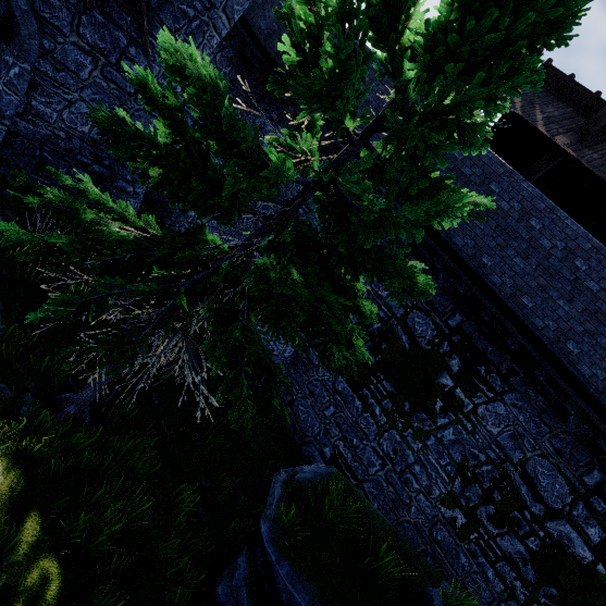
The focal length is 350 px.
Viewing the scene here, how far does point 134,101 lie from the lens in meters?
10.0

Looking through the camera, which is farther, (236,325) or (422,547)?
(422,547)

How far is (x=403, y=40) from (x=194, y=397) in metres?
8.68

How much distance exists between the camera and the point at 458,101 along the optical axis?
11.0ft

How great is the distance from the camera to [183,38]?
9496mm

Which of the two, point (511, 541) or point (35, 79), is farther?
point (511, 541)

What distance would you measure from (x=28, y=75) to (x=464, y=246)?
11906 mm

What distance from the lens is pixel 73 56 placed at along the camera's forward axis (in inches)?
334

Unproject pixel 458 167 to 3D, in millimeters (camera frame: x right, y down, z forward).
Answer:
(4640, -4049, 10526)

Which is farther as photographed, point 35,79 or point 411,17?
point 35,79

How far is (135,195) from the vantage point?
12.0 metres

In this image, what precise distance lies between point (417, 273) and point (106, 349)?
375 centimetres

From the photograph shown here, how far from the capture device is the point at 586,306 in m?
8.80

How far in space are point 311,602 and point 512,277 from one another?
8.80m

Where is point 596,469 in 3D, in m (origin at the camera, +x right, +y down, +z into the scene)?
(7.30, 4.16, 8.69)

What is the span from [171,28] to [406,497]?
1464 centimetres

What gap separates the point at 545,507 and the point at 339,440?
5.69 metres

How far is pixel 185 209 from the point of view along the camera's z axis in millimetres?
4318

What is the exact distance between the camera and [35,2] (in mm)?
7455

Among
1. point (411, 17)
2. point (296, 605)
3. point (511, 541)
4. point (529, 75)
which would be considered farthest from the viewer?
point (511, 541)

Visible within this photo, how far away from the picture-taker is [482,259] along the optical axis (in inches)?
391

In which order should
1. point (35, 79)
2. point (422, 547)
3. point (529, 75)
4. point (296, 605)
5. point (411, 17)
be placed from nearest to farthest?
1. point (529, 75)
2. point (411, 17)
3. point (296, 605)
4. point (35, 79)
5. point (422, 547)

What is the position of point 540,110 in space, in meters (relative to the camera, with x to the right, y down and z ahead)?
(7.06, -5.72, 10.55)
